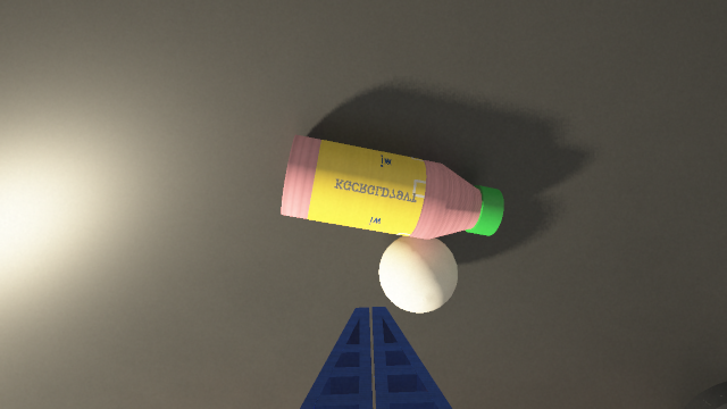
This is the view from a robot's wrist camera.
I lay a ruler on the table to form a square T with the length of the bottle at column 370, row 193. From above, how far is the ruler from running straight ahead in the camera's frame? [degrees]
around 12°

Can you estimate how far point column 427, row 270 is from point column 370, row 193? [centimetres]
around 6.4 centimeters

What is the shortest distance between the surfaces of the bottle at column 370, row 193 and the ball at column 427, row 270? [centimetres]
around 0.4 centimeters

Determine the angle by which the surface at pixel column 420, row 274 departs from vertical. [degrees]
around 53°

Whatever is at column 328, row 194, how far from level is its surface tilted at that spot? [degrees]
around 9°

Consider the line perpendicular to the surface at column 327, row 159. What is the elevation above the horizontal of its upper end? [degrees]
around 33°

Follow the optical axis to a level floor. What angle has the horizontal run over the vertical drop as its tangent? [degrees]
around 29°

